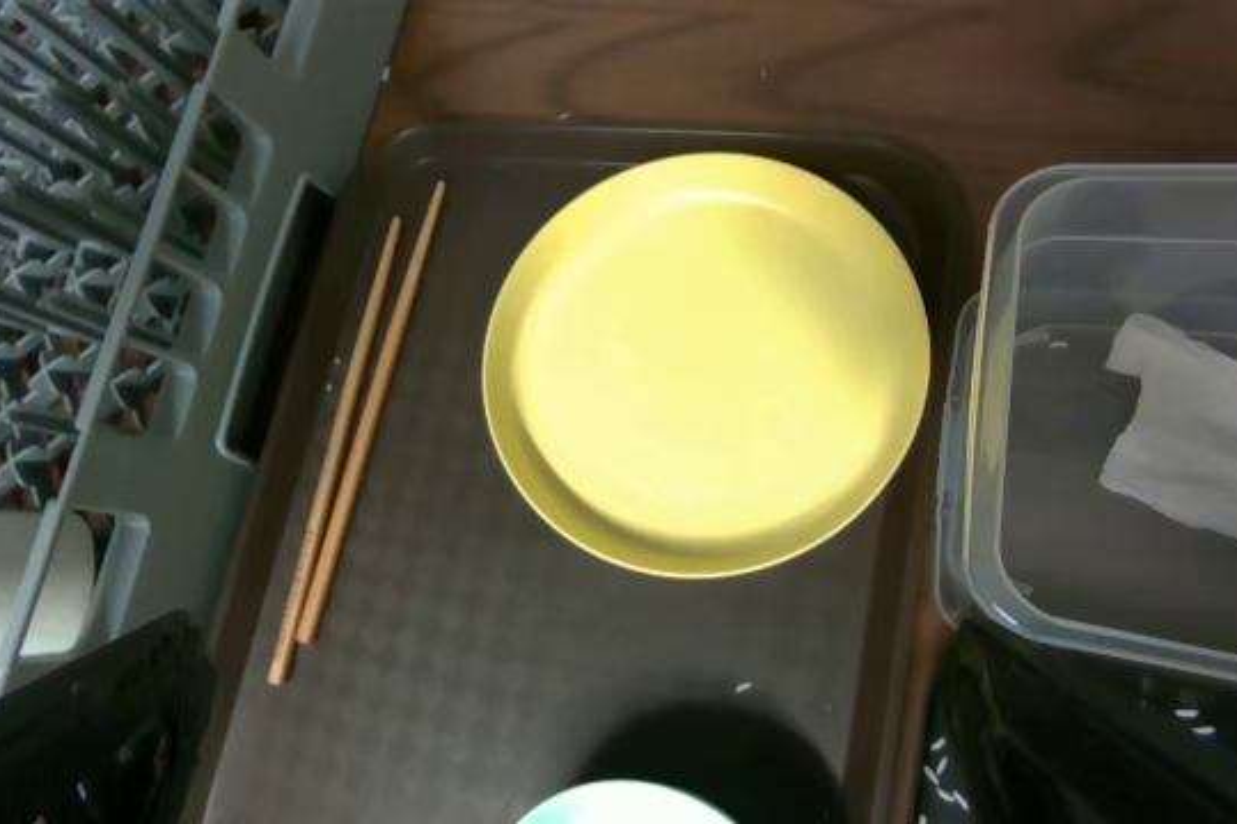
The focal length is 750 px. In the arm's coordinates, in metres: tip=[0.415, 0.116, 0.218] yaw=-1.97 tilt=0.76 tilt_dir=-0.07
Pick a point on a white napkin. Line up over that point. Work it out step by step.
White napkin: at (1208, 449)
Where the gripper would land: (732, 640)
Offset right in the picture: about 0.164 m
Offset up in the picture: about 0.064 m
Picture right, in the arm's axes = (cos(yaw), sin(yaw)) = (cos(-1.97), sin(-1.97)) = (-0.389, -0.921)
Picture up, in the arm's axes = (-sin(yaw), cos(yaw)) = (0.921, -0.389)
Move = offset right * picture right + offset up * picture up = 0.164 * (-0.389, -0.921) + 0.064 * (0.921, -0.389) = (-0.005, -0.176) m
Goal = tip + move = (0.415, 0.116) + (-0.005, -0.176) = (0.410, -0.060) m
Distance to move = sqrt((-0.005)^2 + (-0.176)^2) = 0.176 m
Lined up to begin with (within 0.02 m)? 0.176 >= 0.02, so no
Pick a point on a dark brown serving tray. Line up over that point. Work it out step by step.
Dark brown serving tray: at (500, 648)
Where the gripper would land: (732, 640)
Offset right in the picture: about -0.100 m
Offset up in the picture: about -0.005 m
Picture right, in the arm's axes = (cos(yaw), sin(yaw)) = (cos(-1.97), sin(-1.97)) = (-0.389, -0.921)
Picture up, in the arm's axes = (-sin(yaw), cos(yaw)) = (0.921, -0.389)
Move = offset right * picture right + offset up * picture up = -0.100 * (-0.389, -0.921) + (-0.005) * (0.921, -0.389) = (0.034, 0.094) m
Goal = tip + move = (0.415, 0.116) + (0.034, 0.094) = (0.449, 0.210) m
Distance to move = sqrt(0.034^2 + 0.094^2) = 0.100 m
Lined up to begin with (within 0.02 m)? 0.100 >= 0.02, so no
